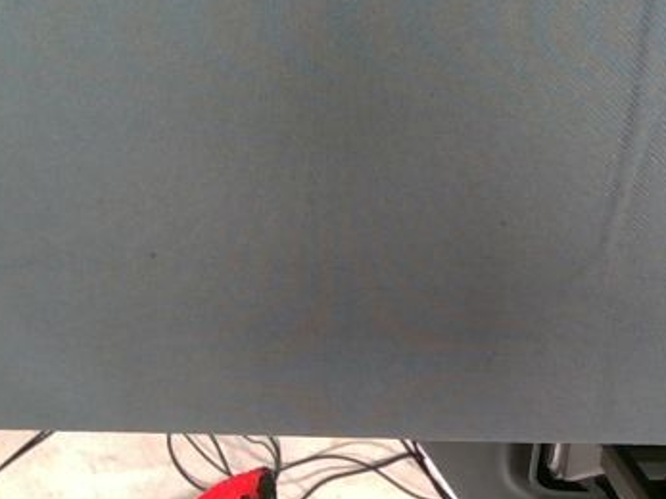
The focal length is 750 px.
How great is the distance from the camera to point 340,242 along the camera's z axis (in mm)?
211

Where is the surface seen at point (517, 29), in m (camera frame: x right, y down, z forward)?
(0.045, -0.053, 0.184)

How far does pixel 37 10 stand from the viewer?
0.19 metres

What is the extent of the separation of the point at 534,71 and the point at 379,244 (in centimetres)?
6.1

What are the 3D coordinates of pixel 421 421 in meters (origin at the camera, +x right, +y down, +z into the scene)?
(0.028, 0.055, 0.233)

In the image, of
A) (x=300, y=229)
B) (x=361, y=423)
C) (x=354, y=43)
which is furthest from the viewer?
(x=361, y=423)

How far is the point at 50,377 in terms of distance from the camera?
0.24 metres

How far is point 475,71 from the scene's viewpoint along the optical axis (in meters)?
0.19

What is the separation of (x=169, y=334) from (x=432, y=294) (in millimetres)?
79

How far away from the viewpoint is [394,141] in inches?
7.80

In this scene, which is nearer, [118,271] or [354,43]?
[354,43]

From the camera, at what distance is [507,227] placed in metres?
0.20

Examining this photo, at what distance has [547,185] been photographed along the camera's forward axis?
0.20m

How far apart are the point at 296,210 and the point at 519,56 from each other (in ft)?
0.23

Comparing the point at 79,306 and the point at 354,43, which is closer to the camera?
the point at 354,43

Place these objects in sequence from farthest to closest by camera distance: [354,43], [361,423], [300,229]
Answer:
[361,423] > [300,229] > [354,43]

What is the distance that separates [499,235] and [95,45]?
11.4 centimetres

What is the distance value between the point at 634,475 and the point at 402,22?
2.059ft

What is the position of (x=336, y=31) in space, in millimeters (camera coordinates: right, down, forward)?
(1, -53, 189)

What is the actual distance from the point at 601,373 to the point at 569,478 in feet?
2.27

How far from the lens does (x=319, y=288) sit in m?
0.22

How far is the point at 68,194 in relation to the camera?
0.21 metres

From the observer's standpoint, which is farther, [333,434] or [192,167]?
[333,434]
